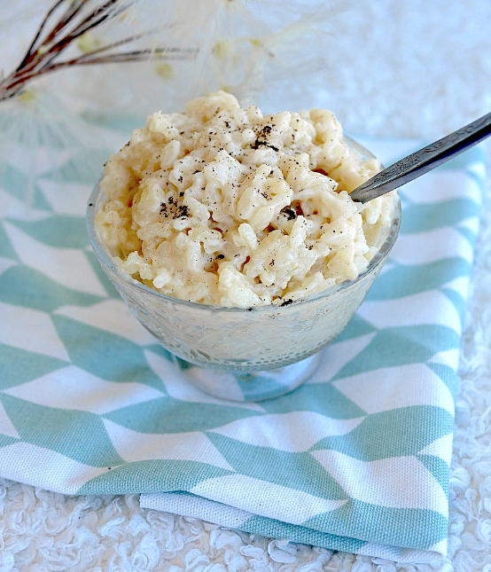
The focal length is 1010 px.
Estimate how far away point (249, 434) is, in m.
0.376
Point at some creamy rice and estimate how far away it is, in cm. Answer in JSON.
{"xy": [239, 206], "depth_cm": 33.6}
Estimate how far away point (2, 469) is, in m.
0.357
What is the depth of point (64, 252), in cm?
45.6
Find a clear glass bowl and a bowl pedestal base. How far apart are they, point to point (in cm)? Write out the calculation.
Clear glass bowl: at (241, 332), depth ≈ 34.3 cm
Bowl pedestal base: at (251, 380), depth ≈ 39.5 cm
Difference in the image plane ≈ 2.2 cm
Depth difference = 39.5 - 34.3 = 5.2 cm
Total distance = sqrt(difference in the image plane^2 + depth difference^2) = sqrt(2.2^2 + 5.2^2) = 5.6 cm
